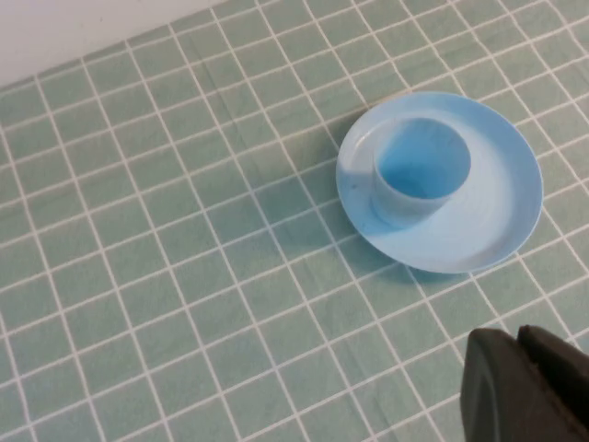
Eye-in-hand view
How wide is the cup, so I know how far to open the claw, in cm? Answer: 9.5 cm
How much distance separates the camera from the cup, in cm? Answer: 49.2 cm
